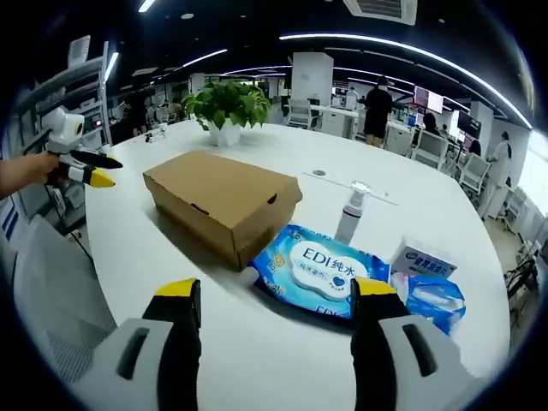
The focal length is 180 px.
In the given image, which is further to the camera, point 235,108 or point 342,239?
point 235,108

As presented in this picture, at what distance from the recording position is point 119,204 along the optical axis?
0.37 m

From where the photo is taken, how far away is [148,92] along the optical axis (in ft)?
13.54

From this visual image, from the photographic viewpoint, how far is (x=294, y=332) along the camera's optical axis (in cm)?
17.4

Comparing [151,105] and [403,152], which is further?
[151,105]

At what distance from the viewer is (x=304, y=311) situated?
0.20 meters

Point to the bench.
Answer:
(445,223)

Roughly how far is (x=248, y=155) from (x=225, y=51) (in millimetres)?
5759

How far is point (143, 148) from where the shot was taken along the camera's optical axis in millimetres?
830

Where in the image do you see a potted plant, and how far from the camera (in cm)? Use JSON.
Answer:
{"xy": [223, 106], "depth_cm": 61.1}

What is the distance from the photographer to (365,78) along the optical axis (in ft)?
14.76

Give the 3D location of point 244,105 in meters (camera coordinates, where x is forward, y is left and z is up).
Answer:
(0.635, 0.120, 0.382)

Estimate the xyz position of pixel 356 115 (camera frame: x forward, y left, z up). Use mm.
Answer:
(2653, -1426, 1517)

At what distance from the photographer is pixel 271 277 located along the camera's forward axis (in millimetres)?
204

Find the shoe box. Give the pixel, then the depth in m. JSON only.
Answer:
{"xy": [219, 201], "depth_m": 0.237}

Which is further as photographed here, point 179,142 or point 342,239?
point 179,142

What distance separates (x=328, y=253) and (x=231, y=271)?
5.61 inches

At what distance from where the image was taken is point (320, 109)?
9.478ft

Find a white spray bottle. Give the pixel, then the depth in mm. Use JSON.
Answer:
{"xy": [348, 214], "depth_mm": 239}

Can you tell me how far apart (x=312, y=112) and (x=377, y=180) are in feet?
10.18

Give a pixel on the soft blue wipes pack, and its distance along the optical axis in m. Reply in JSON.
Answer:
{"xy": [315, 271], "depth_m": 0.209}

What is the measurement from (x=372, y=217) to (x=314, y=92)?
5615mm
